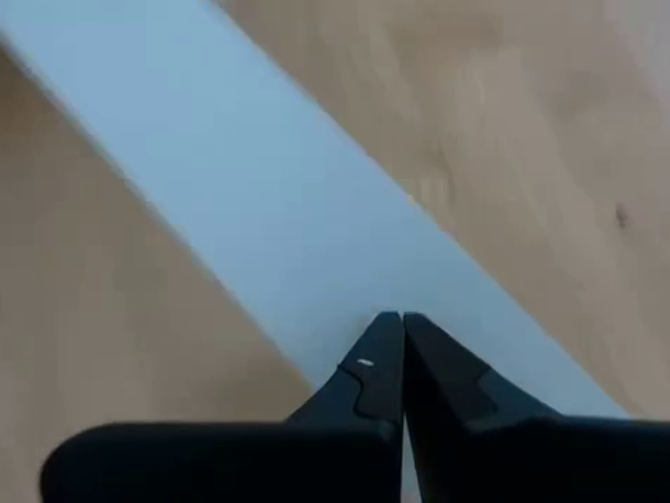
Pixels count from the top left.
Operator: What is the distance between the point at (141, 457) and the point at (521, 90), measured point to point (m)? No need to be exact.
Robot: 0.18m
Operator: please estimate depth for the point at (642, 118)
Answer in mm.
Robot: 169mm
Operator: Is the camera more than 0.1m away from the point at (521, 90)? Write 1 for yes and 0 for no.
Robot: 1
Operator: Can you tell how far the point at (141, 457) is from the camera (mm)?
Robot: 37mm
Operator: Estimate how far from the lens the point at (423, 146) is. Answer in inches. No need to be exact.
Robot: 7in
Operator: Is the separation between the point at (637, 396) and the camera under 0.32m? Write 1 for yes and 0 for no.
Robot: 1
